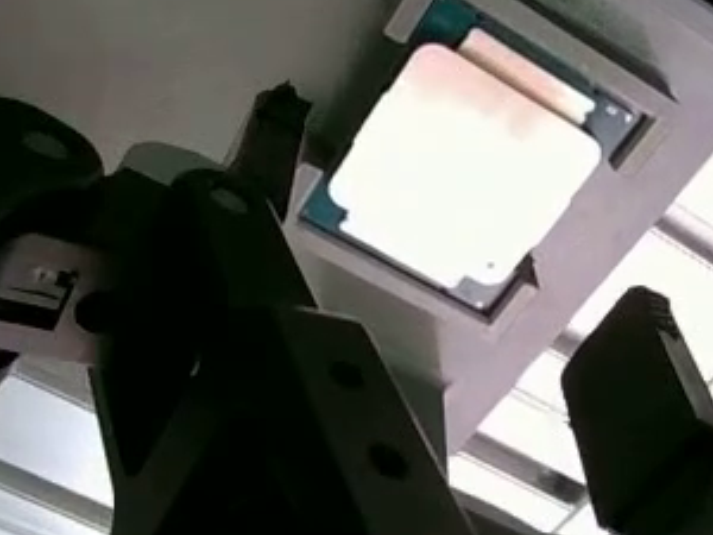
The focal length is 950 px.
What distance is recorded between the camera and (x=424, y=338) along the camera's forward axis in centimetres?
22.3

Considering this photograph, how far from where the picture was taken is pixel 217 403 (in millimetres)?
98

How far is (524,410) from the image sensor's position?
244 millimetres

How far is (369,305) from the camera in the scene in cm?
21.9

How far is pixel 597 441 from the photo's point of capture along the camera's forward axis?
14.0 cm

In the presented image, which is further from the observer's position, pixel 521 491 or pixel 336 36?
pixel 521 491

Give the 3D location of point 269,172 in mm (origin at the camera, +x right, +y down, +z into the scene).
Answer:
(-13, -14, 142)

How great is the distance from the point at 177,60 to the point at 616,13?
0.286 ft

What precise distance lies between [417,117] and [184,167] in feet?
0.21

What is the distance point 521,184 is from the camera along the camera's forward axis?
0.19 meters

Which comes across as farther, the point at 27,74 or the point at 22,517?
the point at 22,517

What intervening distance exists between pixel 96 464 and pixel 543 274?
0.13m

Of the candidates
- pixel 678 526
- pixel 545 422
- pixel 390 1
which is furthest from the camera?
pixel 545 422

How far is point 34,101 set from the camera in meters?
0.20

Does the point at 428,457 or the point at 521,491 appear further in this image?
the point at 521,491

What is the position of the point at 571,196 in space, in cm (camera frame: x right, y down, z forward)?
(4.3, -1.4, 18.7)

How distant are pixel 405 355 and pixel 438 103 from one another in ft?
0.23

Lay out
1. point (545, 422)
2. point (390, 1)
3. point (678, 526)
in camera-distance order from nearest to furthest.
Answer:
point (678, 526)
point (390, 1)
point (545, 422)

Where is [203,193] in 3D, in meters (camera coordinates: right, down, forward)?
(-0.018, -0.009, 0.115)

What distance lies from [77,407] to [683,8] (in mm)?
173

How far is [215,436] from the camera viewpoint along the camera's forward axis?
9.7 cm

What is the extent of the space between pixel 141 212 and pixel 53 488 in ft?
0.56

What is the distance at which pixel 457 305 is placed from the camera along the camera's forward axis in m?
0.20
